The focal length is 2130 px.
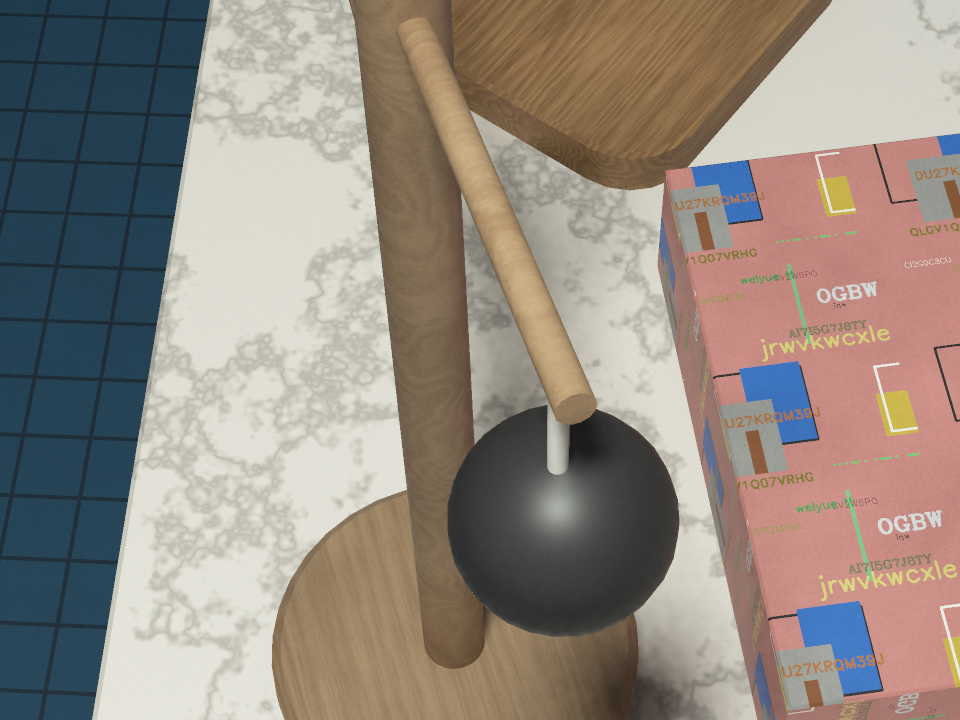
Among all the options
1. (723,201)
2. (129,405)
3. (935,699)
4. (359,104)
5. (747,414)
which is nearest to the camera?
(935,699)

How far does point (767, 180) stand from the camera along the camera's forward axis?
65.8 centimetres

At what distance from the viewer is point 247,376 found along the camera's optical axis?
0.69 m

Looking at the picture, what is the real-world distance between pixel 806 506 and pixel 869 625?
0.129ft

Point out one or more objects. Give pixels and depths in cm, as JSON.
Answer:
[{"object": "ball", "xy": [563, 524], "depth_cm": 34.6}]

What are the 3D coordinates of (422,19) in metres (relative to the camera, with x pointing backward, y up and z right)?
(-0.376, 0.060, -0.010)

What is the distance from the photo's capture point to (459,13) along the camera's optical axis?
2.503 ft

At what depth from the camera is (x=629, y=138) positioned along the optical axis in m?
0.73

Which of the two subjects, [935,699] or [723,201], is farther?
[723,201]

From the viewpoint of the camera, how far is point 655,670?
0.63 meters

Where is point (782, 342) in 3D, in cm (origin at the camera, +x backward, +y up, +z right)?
(-62.7, 0.5, 8.9)

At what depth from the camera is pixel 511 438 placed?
0.35 meters

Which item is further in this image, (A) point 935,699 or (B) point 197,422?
(B) point 197,422

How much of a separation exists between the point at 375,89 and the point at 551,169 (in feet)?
1.11

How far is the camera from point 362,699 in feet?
2.02

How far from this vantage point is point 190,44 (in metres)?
1.59

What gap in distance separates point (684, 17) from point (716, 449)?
19.5 cm

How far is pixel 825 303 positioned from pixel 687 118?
0.412 feet
